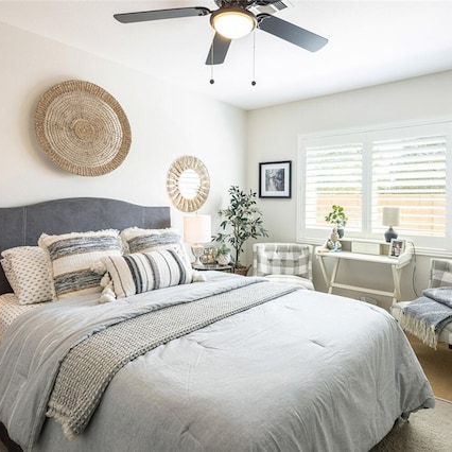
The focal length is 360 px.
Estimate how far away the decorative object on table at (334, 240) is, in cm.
401.2
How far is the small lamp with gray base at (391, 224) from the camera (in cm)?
358.0
